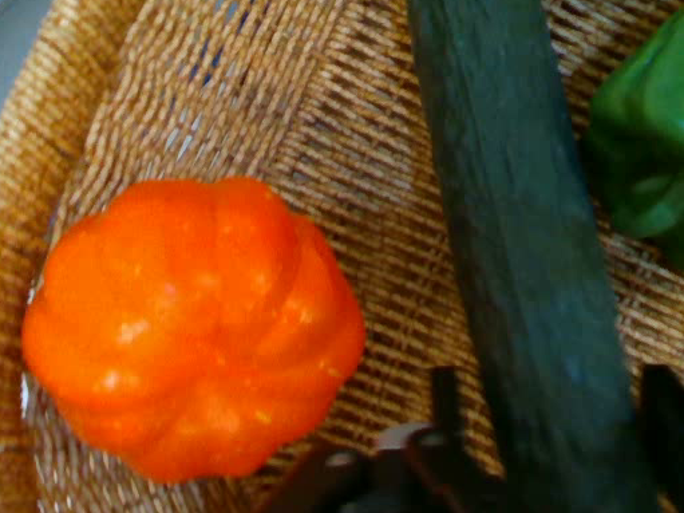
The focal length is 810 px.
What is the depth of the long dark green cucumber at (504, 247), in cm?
20.2
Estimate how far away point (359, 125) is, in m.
0.257
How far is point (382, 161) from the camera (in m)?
0.256
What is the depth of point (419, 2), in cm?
22.0
